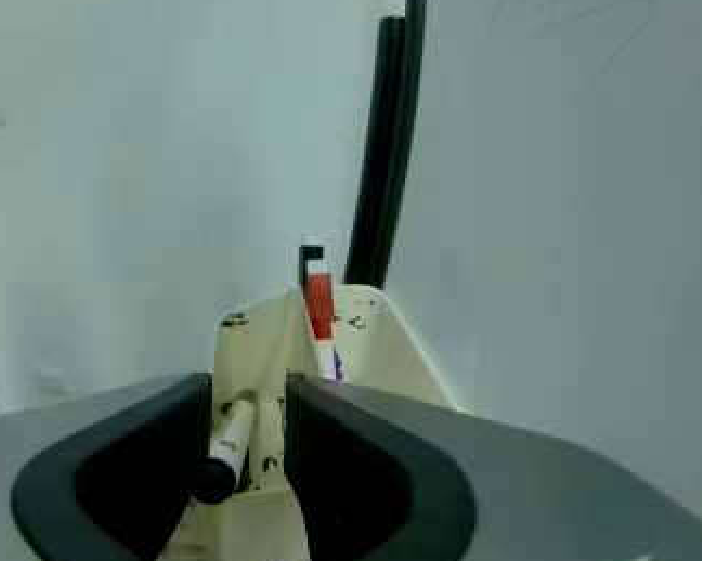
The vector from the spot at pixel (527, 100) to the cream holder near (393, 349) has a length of 5.5 in.
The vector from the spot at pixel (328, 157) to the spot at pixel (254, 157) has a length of 5.5 in.
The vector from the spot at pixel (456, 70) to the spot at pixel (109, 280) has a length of 27.7 in.
